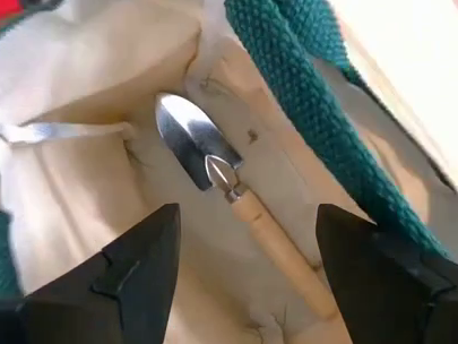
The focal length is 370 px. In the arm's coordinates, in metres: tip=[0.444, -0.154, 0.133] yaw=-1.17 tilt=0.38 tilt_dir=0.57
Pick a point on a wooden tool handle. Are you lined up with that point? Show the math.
Wooden tool handle: pixel (250, 211)
Spot straight below the gripper: (250, 186)
Gap right in the image: about -0.001 m
Gap up in the image: about -0.015 m
Image right, in the arm's axes = (cos(yaw), sin(yaw)) = (cos(-1.17), sin(-1.17)) = (0.390, -0.921)
Image up, in the arm's axes = (-sin(yaw), cos(yaw)) = (0.921, 0.390)
Move = gap right * image right + gap up * image up = -0.001 * (0.390, -0.921) + (-0.015) * (0.921, 0.390) = (-0.014, -0.005) m
Goal = tip + move = (0.444, -0.154) + (-0.014, -0.005) = (0.430, -0.159) m
Distance to move = sqrt((-0.014)^2 + (-0.005)^2) = 0.015 m
Lined up (within 0.02 m)? 0.015 < 0.02, so yes
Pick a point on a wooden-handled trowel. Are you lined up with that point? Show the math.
Wooden-handled trowel: pixel (209, 158)
Spot straight below the gripper: (250, 186)
Gap right in the image: about -0.025 m
Gap up in the image: about 0.017 m
Image right, in the arm's axes = (cos(yaw), sin(yaw)) = (cos(-1.17), sin(-1.17)) = (0.390, -0.921)
Image up, in the arm's axes = (-sin(yaw), cos(yaw)) = (0.921, 0.390)
Move = gap right * image right + gap up * image up = -0.025 * (0.390, -0.921) + 0.017 * (0.921, 0.390) = (0.006, 0.030) m
Goal = tip + move = (0.444, -0.154) + (0.006, 0.030) = (0.450, -0.124) m
Distance to move = sqrt(0.006^2 + 0.030^2) = 0.031 m
Lined up (within 0.02 m)? 0.031 >= 0.02, so no
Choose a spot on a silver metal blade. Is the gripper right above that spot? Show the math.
Silver metal blade: pixel (189, 132)
Spot straight below the gripper: (250, 186)
Gap right in the image: about -0.038 m
Gap up in the image: about 0.033 m
Image right, in the arm's axes = (cos(yaw), sin(yaw)) = (cos(-1.17), sin(-1.17)) = (0.390, -0.921)
Image up, in the arm's axes = (-sin(yaw), cos(yaw)) = (0.921, 0.390)
Move = gap right * image right + gap up * image up = -0.038 * (0.390, -0.921) + 0.033 * (0.921, 0.390) = (0.016, 0.048) m
Goal = tip + move = (0.444, -0.154) + (0.016, 0.048) = (0.460, -0.106) m
Distance to move = sqrt(0.016^2 + 0.048^2) = 0.051 m
Lined up (within 0.02 m)? 0.051 >= 0.02, so no
